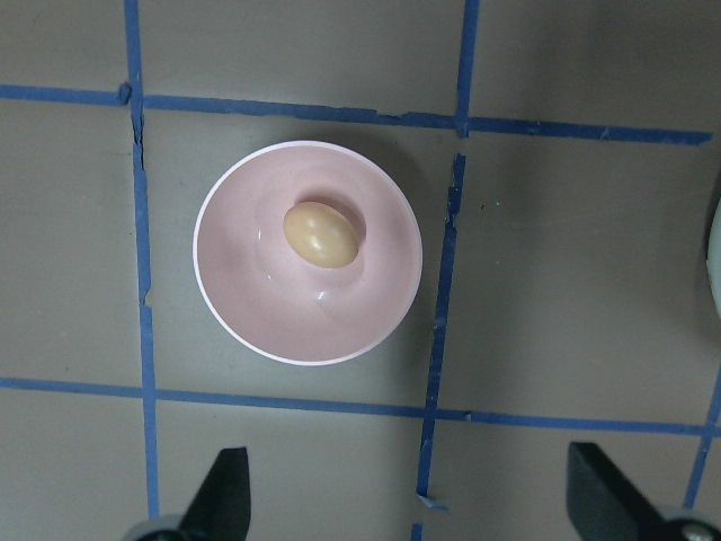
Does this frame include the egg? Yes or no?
yes
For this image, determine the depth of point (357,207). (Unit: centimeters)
34.1 cm
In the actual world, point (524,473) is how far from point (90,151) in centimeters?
38.3 cm
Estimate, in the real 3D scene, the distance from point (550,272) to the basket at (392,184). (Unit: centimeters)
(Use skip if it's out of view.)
skip
